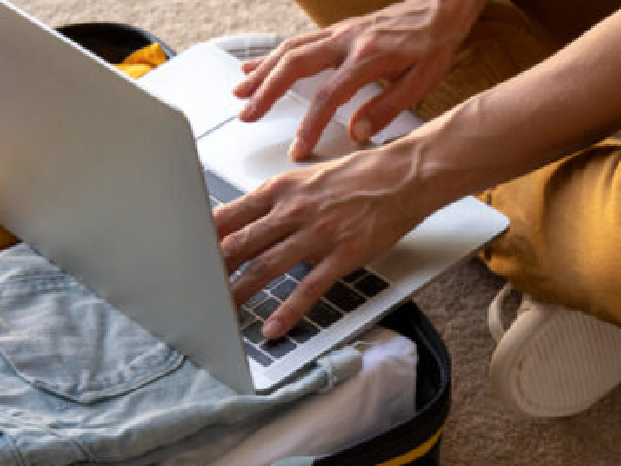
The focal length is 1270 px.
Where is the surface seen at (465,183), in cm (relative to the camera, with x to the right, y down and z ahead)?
(13, -4, 104)

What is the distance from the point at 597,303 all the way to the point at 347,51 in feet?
1.06

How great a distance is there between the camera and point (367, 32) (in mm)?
1173

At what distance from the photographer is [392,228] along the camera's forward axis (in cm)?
102

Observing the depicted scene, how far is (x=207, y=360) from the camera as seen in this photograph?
1.00 metres

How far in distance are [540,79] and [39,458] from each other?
50 centimetres

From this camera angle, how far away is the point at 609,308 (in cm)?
111

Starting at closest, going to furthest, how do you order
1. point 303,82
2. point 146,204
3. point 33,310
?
point 146,204
point 33,310
point 303,82

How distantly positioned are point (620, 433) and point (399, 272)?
33cm

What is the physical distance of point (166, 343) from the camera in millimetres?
1034

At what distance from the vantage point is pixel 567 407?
122 centimetres

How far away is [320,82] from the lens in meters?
1.24

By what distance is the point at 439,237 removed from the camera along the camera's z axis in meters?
1.10

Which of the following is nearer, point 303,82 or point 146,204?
point 146,204

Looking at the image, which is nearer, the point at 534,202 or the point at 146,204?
the point at 146,204

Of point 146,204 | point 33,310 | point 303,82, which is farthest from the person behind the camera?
point 303,82

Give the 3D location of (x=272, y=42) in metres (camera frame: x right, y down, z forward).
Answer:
(-0.04, -0.20, 1.36)

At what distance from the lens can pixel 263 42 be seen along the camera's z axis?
1351 mm

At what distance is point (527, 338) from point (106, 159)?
0.45m

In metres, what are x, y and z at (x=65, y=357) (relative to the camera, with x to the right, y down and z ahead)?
(-0.19, 0.10, 1.01)

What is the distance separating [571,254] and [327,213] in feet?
0.82

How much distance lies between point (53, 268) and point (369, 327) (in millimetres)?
279
